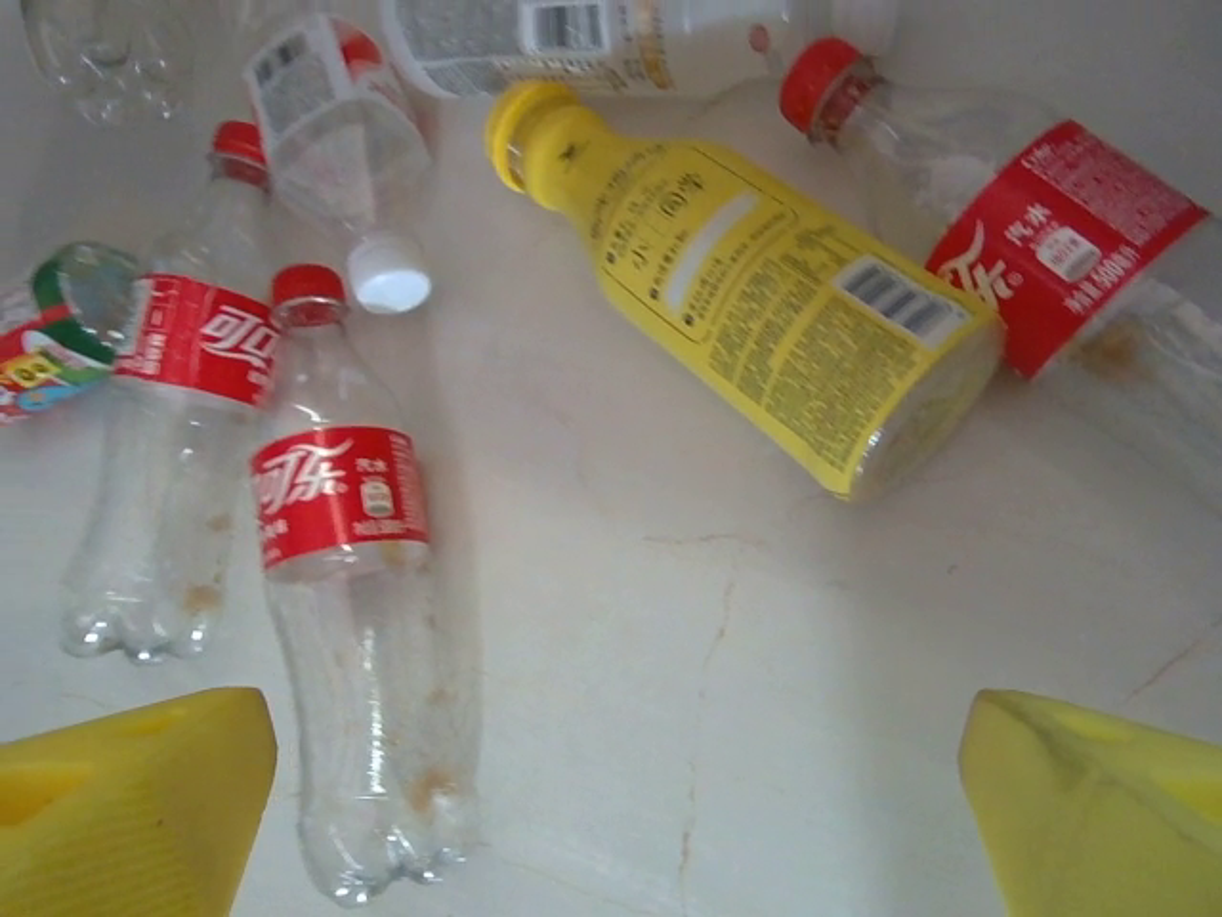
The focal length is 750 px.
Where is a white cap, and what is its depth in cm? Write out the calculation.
Location: (388, 276)
Opposite edges: (348, 274), (426, 274)
Span in the image = 426 - 348 = 78 px
Physical span ≈ 3.1 cm
Distance = focal length * physical span / span in the image = 750 * 3.1 / 78 = 29.8 cm
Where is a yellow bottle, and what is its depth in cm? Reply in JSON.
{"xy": [846, 352], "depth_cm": 19.7}
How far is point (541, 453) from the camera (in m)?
0.307
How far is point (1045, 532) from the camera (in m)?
0.241
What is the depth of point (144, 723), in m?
0.081
